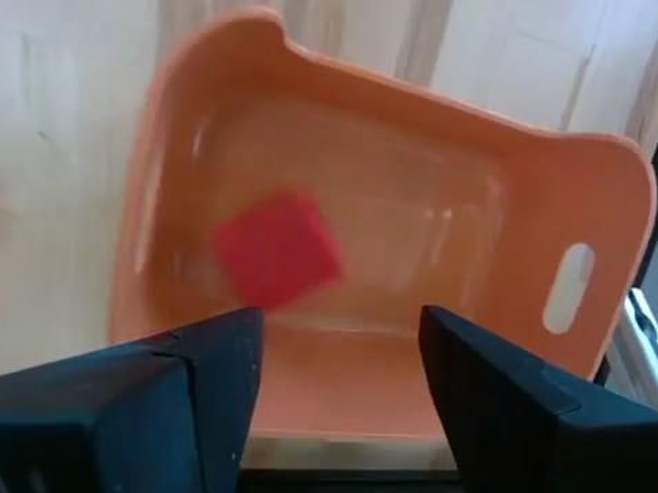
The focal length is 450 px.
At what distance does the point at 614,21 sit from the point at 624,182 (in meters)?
0.109

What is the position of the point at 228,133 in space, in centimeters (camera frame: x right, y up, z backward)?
(-3.7, 4.1, -15.9)

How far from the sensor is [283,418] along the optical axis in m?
0.145

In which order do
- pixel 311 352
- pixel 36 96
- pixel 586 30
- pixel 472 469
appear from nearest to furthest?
1. pixel 472 469
2. pixel 36 96
3. pixel 311 352
4. pixel 586 30

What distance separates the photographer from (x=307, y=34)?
0.539 ft

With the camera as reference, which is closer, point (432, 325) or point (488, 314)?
point (432, 325)

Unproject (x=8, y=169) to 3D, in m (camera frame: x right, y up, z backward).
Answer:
(-0.107, 0.026, -0.141)

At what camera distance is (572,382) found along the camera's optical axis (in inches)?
2.70

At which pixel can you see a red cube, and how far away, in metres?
(280, 247), 0.166 metres

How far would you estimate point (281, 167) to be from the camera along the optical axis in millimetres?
169

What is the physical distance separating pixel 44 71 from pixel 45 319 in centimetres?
8.6

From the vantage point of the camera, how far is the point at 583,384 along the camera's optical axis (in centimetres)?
6.8

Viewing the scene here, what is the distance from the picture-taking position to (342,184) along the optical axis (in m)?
0.178

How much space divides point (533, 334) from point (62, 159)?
18.7cm

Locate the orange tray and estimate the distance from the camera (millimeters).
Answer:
(572,193), 167 millimeters

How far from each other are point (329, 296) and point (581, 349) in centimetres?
9.4

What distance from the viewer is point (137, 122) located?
151 mm

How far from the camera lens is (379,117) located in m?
0.171

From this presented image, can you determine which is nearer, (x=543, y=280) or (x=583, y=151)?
(x=583, y=151)
